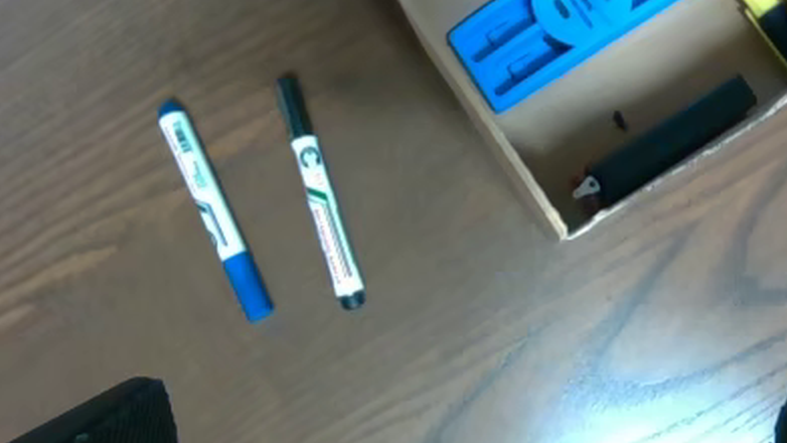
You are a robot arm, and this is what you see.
what's the forward distance to the black pen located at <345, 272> from the fingertips along the gripper's pointing direction 9.1 in.
The gripper must shift which way to line up with the black pen, left or right? Left.
In this image, is the blue marker located at <174, 121> less than 6.8 in from the tips of the fingers? (yes/no) No.
